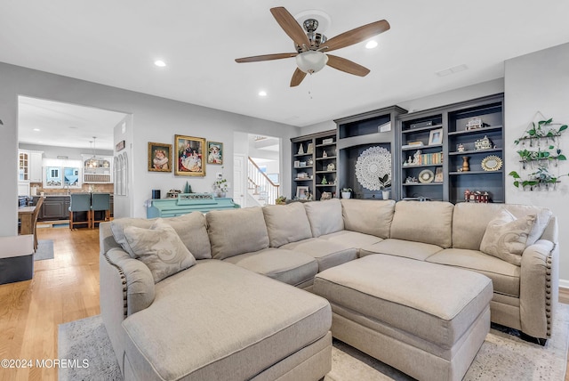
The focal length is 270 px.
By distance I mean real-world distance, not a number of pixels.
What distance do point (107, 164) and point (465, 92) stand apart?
11.1 metres

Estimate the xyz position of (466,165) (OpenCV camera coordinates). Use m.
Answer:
(2.88, -0.40, 4.26)

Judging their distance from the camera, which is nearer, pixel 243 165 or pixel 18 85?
pixel 18 85

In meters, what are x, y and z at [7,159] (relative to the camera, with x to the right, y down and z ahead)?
(-3.46, -0.38, 3.36)

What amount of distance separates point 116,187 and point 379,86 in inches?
225

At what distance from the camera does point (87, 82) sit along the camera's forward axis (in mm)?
3959

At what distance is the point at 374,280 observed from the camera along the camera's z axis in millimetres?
1756

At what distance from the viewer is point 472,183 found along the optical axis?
4309 millimetres

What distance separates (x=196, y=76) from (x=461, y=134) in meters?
4.19

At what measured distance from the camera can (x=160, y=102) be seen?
15.4 ft

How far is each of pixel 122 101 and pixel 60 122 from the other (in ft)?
11.1

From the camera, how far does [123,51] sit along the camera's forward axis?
3074 mm

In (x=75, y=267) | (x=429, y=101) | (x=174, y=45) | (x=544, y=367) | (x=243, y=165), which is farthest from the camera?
(x=243, y=165)

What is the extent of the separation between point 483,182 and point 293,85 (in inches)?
132

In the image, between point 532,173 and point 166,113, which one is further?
point 166,113

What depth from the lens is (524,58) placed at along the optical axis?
3.22 metres

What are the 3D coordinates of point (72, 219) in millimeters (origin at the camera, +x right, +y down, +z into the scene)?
(-5754, 784, 7301)

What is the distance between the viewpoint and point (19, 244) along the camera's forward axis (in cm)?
322

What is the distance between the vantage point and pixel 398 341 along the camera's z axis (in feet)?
4.99

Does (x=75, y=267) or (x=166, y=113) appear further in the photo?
(x=166, y=113)

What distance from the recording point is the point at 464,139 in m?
4.38

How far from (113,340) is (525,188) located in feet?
14.3

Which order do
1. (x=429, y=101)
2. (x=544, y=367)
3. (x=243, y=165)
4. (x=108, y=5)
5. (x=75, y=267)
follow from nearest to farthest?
(x=544, y=367) < (x=108, y=5) < (x=75, y=267) < (x=429, y=101) < (x=243, y=165)
